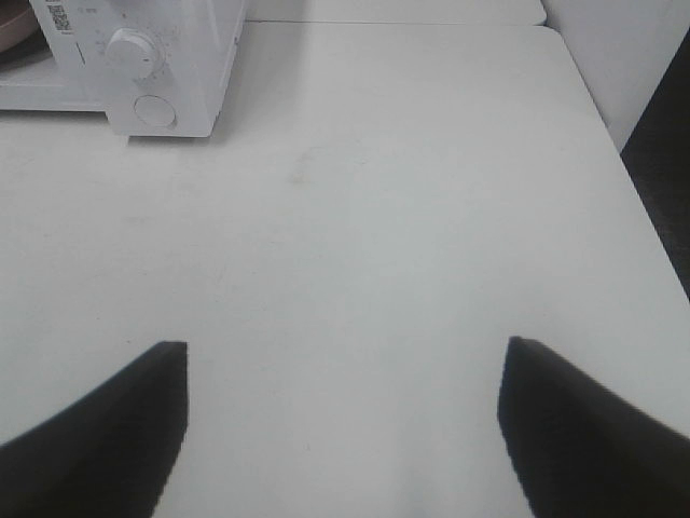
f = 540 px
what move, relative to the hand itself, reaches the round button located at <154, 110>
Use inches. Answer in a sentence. The hand-frame displacement from the fingertips to the round button located at <154, 110> is 6.4 inches left, 0.3 inches up and 15.8 inches forward.
